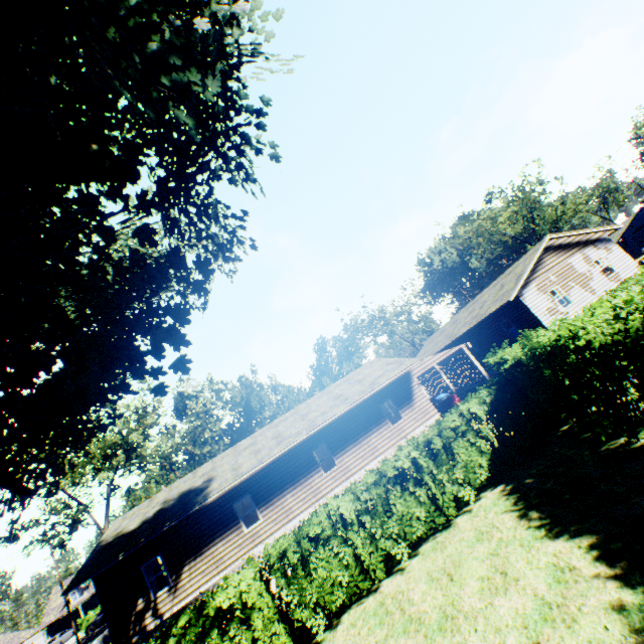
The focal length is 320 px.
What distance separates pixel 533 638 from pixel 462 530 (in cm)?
393

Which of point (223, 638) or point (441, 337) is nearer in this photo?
point (223, 638)

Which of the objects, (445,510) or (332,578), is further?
(445,510)

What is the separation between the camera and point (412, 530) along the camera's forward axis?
8664 millimetres

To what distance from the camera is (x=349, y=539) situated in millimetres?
9359

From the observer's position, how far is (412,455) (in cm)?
937

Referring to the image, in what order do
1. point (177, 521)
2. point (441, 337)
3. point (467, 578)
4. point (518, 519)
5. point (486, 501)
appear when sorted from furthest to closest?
point (441, 337)
point (177, 521)
point (486, 501)
point (518, 519)
point (467, 578)

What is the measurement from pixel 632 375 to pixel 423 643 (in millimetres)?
6166

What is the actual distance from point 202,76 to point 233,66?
318 cm

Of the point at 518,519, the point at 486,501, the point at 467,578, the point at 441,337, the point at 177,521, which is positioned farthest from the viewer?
the point at 441,337

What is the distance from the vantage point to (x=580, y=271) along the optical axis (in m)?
22.9

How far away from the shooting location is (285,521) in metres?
17.5

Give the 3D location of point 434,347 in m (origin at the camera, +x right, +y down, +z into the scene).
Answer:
(11.69, 2.67, 33.56)

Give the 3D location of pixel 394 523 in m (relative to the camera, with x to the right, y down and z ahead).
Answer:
(1.97, 5.45, 8.70)

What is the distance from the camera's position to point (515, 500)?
26.5ft

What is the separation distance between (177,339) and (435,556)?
934cm

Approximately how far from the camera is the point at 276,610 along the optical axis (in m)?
7.88

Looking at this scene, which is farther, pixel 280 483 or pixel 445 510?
pixel 280 483

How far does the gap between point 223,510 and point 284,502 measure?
3251 millimetres

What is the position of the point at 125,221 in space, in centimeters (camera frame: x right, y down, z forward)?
(-542, -276, 888)

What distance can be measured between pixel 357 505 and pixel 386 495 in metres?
0.86

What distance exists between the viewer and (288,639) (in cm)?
775

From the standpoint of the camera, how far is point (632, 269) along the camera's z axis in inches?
922
